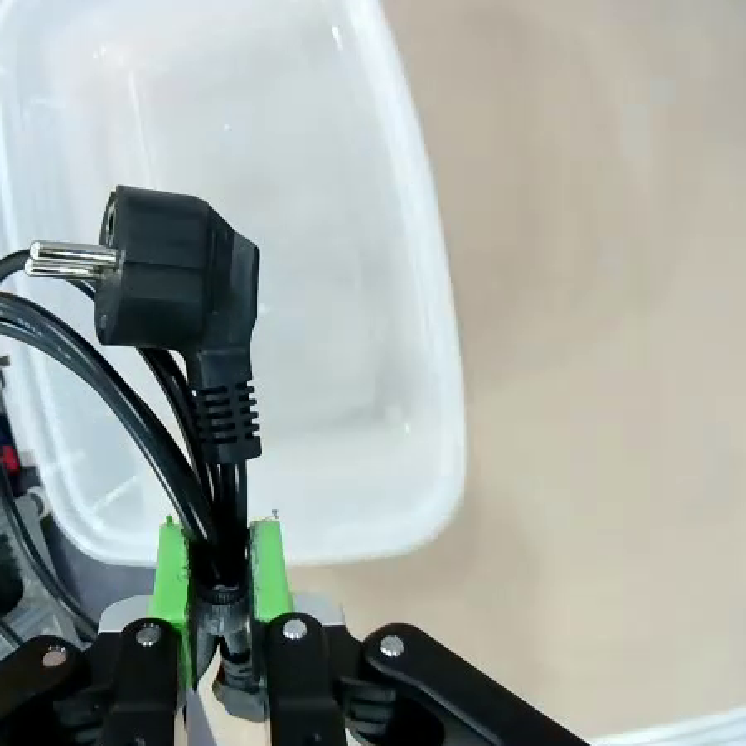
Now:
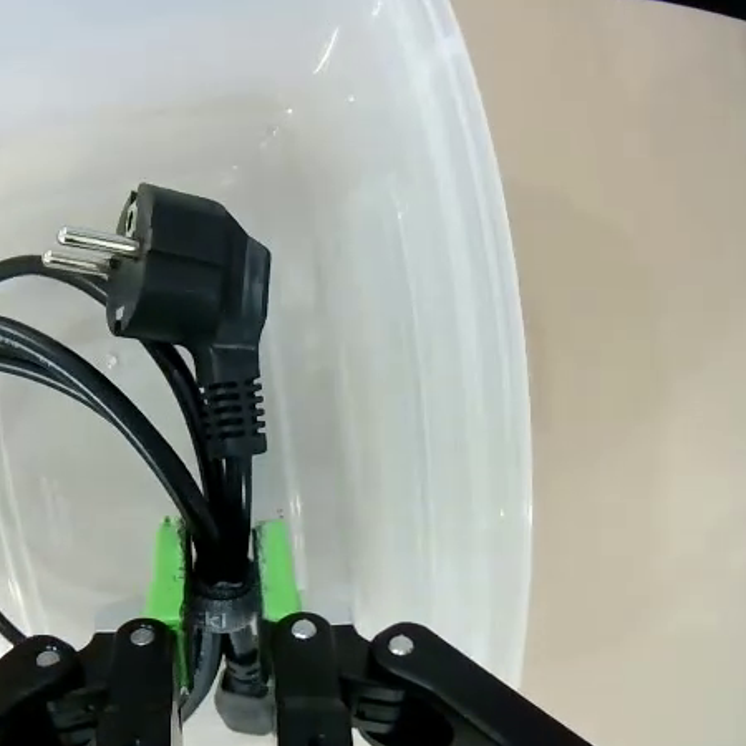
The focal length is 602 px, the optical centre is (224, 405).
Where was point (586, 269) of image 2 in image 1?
[533, 52]
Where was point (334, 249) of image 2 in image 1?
[357, 55]
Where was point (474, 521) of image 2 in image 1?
[394, 115]
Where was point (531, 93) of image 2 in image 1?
out of view
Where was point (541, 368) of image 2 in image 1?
[510, 117]
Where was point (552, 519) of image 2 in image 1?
[541, 224]
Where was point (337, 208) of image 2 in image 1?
[356, 31]
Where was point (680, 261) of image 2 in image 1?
[611, 43]
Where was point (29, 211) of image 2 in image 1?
[173, 57]
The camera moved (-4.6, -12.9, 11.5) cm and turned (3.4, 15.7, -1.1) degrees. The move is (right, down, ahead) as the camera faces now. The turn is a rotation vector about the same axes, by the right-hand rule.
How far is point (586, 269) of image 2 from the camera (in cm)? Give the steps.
Same point in image 1: (533, 52)
Lens distortion: too large to triangulate
Depth by eye ≈ 20.9 cm
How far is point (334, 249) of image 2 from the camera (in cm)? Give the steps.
Same point in image 1: (357, 55)
Lens distortion: too large to triangulate
Depth by eye ≈ 21.3 cm
